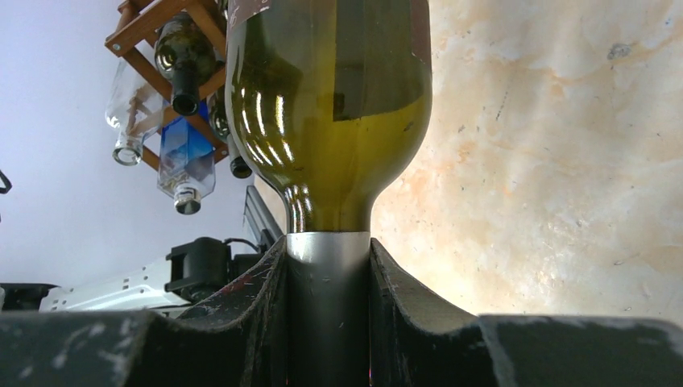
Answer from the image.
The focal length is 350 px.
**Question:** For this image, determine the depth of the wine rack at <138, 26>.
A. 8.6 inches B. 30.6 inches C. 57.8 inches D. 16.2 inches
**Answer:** D

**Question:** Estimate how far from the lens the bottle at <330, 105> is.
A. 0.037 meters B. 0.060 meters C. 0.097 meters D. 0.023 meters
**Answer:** C

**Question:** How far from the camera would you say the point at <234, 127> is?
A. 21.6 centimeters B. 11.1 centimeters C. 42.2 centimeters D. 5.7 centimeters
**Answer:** B

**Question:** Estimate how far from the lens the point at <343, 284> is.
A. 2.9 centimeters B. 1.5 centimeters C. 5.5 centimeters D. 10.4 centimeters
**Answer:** D

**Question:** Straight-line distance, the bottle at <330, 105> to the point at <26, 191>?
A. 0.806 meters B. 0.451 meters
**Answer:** A

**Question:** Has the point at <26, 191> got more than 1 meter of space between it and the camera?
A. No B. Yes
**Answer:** A

